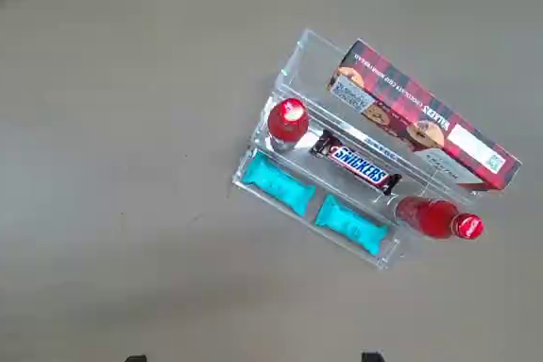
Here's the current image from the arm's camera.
1. To put the red snack box seen at (389,98) at the image centre by turning the camera, should the camera turn left or right?
Right.
2. Suppose a robot drags the red snack box seen at (389,98) a little to the right. Relative to the image, is that toward the centre or away from the centre?
Away from the centre.
